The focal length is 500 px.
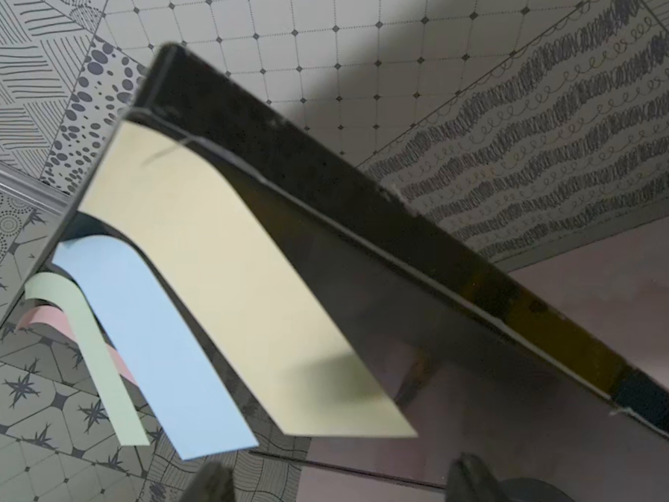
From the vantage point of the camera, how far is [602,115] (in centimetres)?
50.1

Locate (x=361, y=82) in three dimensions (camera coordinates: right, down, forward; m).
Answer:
(0.029, -0.173, 0.532)

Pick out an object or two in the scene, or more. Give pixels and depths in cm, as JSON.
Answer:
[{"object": "yellow note", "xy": [245, 286], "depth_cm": 10.8}]

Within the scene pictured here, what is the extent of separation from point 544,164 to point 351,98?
23.6 centimetres

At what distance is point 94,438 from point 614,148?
82.3 cm

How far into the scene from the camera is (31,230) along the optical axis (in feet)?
2.77

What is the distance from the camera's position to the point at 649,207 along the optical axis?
587 millimetres

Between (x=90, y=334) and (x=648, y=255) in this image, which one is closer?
(x=90, y=334)

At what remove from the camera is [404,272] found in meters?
0.11

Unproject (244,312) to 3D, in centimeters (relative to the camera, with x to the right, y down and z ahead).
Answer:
(-2.0, 1.2, 11.4)

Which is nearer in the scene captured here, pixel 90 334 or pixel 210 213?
pixel 210 213

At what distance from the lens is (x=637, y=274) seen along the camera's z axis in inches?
22.36

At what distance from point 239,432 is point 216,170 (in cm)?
8.3

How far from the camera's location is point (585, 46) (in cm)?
44.3

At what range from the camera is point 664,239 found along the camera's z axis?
558 mm

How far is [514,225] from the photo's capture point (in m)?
0.68

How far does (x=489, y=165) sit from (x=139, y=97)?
0.56m

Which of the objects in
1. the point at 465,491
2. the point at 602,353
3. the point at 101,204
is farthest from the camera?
the point at 602,353
